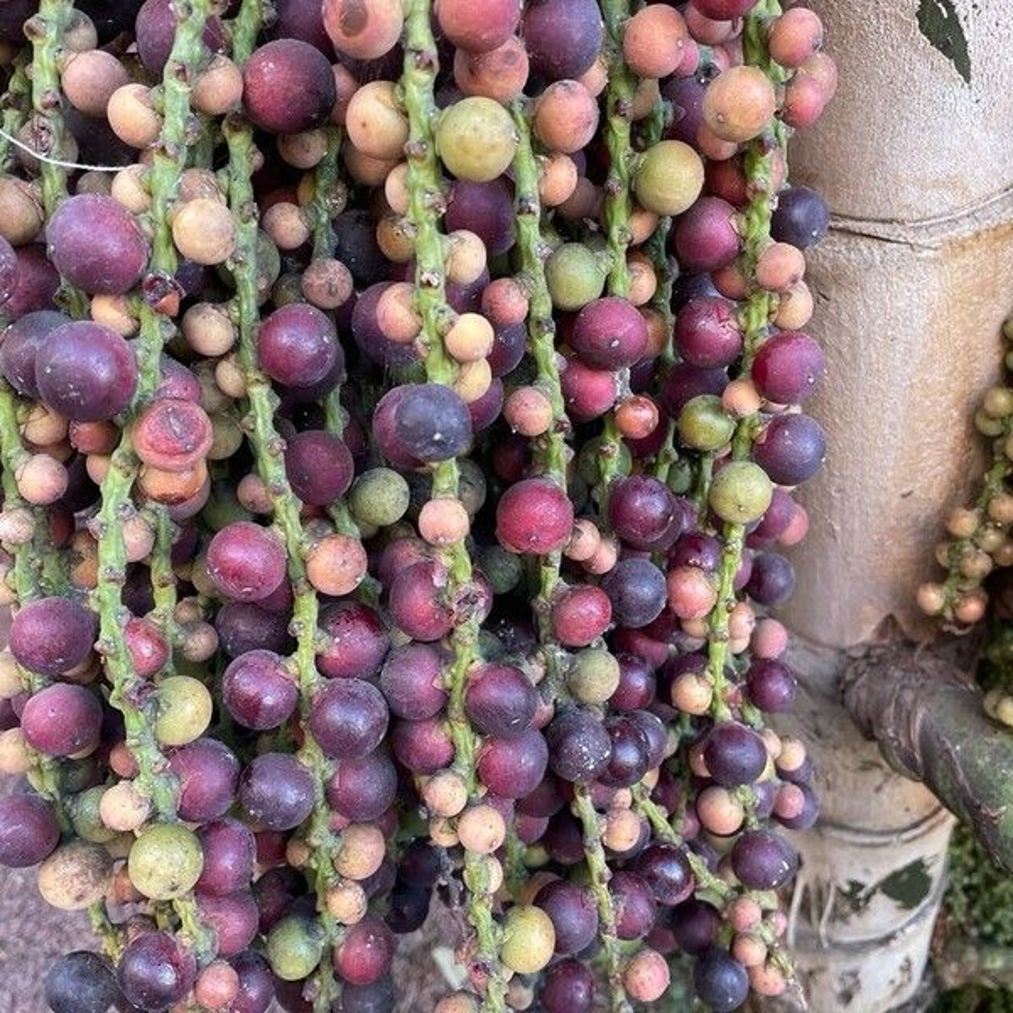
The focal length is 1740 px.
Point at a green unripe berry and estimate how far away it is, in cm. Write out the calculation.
Pixel: (476, 139)
Opposite edges: (463, 98), (488, 181)
Size in pixels = sqrt((488 - 463)^2 + (181 - 98)^2) = 87 px
Real size: about 1.7 cm
Distance from the camera = focal length * real size / size in pixels = 1740 * 1.7 / 87 = 34.0 cm
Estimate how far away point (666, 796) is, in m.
0.46
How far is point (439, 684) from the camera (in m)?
0.38
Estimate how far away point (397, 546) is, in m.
0.39
